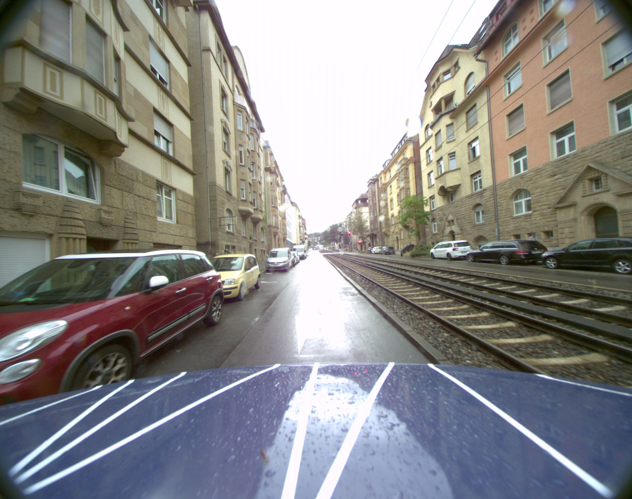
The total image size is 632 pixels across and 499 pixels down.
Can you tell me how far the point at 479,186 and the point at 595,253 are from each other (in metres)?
14.9

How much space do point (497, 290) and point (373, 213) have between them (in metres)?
51.9

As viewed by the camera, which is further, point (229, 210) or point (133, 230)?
point (229, 210)

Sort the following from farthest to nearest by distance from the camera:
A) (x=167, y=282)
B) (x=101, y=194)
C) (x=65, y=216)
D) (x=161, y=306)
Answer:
(x=101, y=194), (x=65, y=216), (x=167, y=282), (x=161, y=306)

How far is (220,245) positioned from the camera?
15.7m

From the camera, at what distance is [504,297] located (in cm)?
639

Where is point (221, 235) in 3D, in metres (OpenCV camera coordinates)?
(-6.92, -1.16, 16.09)

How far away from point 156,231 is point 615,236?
23.9 m

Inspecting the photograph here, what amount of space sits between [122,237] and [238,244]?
11468 mm

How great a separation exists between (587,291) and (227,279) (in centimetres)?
1043

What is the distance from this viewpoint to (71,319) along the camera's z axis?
2252 mm

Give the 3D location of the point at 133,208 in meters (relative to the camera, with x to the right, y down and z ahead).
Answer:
(-6.95, -1.63, 8.37)

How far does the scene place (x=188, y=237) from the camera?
11.8 m

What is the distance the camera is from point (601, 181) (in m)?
12.3

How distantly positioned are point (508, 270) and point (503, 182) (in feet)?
36.5

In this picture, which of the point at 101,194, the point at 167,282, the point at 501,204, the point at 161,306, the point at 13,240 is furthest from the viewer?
the point at 501,204

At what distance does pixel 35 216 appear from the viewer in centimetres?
539

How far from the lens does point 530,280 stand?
8950 millimetres

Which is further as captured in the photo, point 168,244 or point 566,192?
point 566,192

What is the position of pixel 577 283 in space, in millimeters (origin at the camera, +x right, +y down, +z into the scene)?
(9626, 1160, 8208)

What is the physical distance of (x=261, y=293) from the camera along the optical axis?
30.0ft

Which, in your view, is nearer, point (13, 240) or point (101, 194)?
point (13, 240)

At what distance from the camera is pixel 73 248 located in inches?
240
